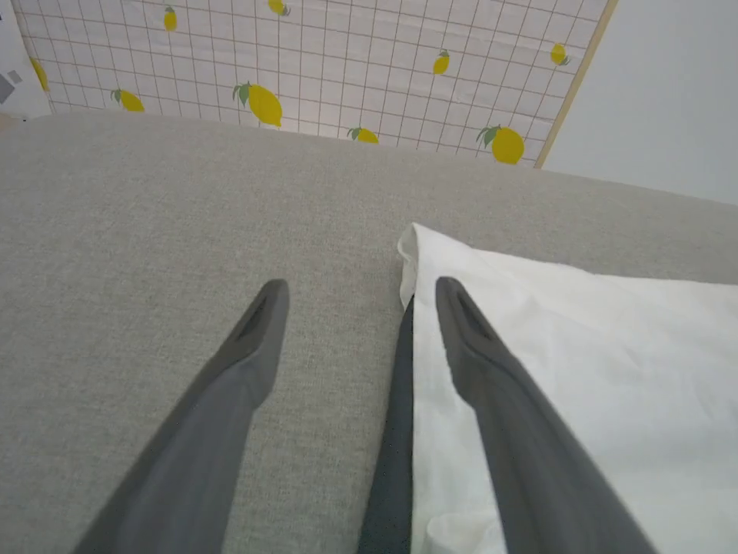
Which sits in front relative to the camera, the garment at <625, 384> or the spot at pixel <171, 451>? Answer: The spot at pixel <171, 451>
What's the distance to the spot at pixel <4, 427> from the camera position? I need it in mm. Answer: 143 millimetres
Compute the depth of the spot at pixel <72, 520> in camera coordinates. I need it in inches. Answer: 5.0 inches
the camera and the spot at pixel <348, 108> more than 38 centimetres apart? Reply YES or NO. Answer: YES
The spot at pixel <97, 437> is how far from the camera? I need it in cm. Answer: 14.7 centimetres
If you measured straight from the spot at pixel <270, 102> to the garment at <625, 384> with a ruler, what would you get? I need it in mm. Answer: 832 millimetres
